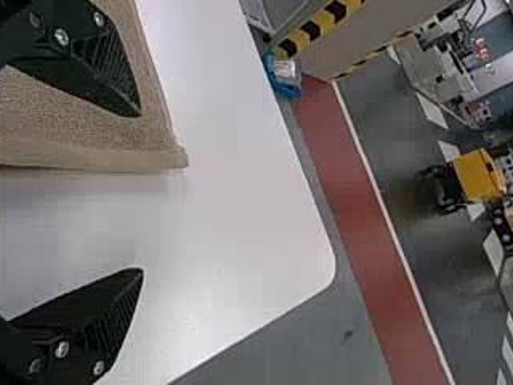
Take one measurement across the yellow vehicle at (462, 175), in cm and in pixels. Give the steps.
Actual span ≈ 55.0 cm
Edges: (456, 159), (472, 202)
Span in pixels = √((472 − 456)² + (202 − 159)²) = 46 px
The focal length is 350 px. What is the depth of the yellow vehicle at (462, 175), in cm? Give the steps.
Depth = focal length × actual span ÷ span in pixels = 350 × 55.0 ÷ 46 = 418.5 cm
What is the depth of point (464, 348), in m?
3.119
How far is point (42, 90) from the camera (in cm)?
21.4
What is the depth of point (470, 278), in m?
4.250
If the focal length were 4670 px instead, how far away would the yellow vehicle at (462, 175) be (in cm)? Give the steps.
Depth = focal length × actual span ÷ span in pixels = 4670 × 55.0 ÷ 46 = 5583.7 cm
